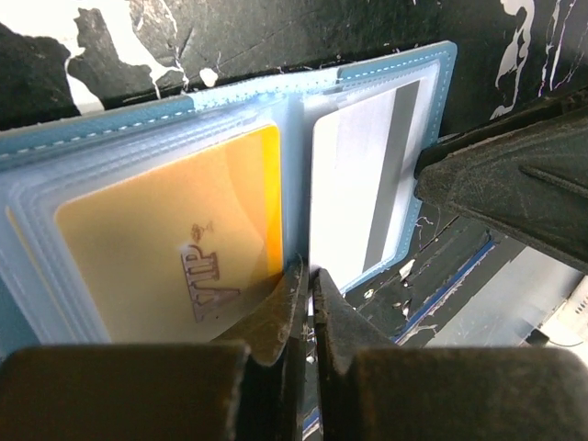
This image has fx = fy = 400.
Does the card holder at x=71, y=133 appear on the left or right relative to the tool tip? Left
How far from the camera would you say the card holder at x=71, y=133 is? 7.9 centimetres
